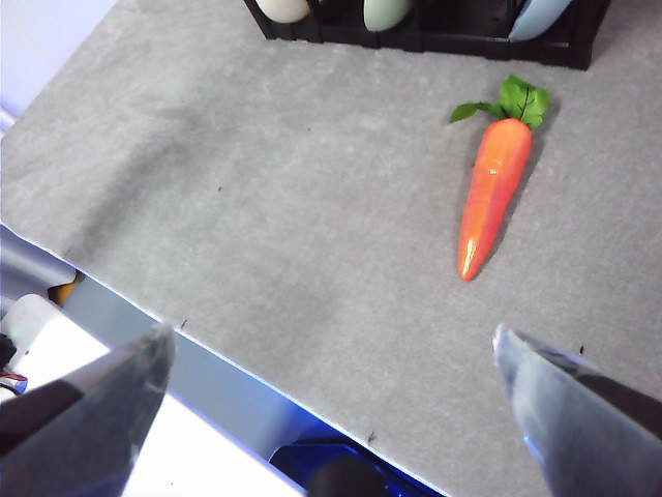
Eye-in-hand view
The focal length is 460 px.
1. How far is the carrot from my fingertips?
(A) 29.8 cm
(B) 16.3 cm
A
